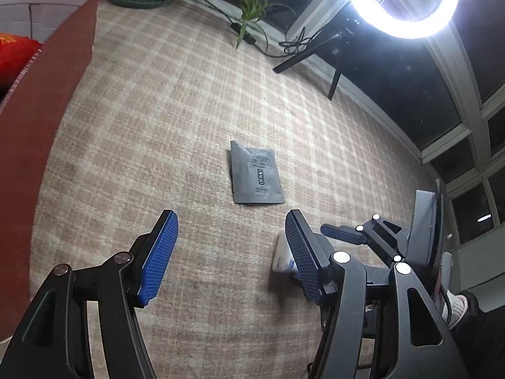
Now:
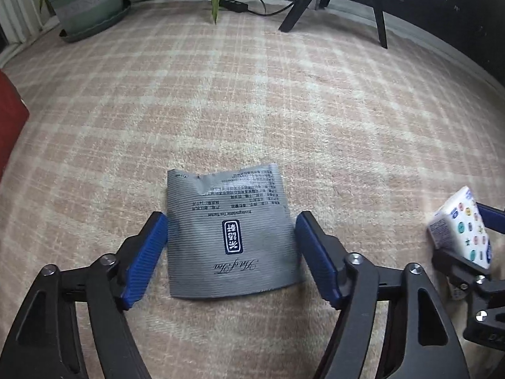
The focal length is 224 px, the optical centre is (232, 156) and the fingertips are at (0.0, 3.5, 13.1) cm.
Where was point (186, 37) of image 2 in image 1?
[219, 52]
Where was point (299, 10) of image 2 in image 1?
[291, 63]
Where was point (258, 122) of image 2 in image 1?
[264, 128]
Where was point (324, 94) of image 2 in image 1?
[293, 121]
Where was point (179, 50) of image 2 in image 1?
[217, 62]
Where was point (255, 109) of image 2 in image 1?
[263, 120]
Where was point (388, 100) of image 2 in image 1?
[323, 134]
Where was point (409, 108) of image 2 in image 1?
[333, 142]
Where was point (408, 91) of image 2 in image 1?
[335, 132]
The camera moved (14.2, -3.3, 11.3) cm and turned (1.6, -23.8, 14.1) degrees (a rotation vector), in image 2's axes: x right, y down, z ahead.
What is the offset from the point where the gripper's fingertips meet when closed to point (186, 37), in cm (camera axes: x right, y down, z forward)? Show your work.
In image 1: (219, 52)
Lens distortion: large, but it has little effect on this depth
Corrected for the turn = (219, 52) rotated by (-1.6, 23.8, -14.1) degrees = (288, 50)
Shift in x = 288 - 186 = 102 px
Pixels from centre = 288 - 232 = 56 px
Depth = (focal length × move right - pixels from centre × move ahead) / shift = (224 × 14.2 - 56 × 11.3) / 102 = (3180.8 - 632.8) / 102 = 2548 / 102 = 25.0 cm
Right of the camera ≈ -5.8 cm
Down from the camera ≈ -15.1 cm
Offset = (right, down, depth) - fingertips = (-5.8, -15.1, 25.0) - (0.0, 3.5, 13.1) = (-5.8, -18.6, 11.9) cm
Between the fingers? no
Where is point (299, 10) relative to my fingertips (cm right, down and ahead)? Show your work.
In image 1: (291, 63)
Lens distortion: too large to triangulate
Depth ≈ 22.9 cm
Right of the camera ≈ 8.6 cm
Down from the camera ≈ -18.5 cm
Offset = (right, down, depth) - fingertips = (8.6, -18.5, 22.9) - (0.0, 3.5, 13.1) = (8.6, -22.0, 9.8) cm
Between the fingers? no
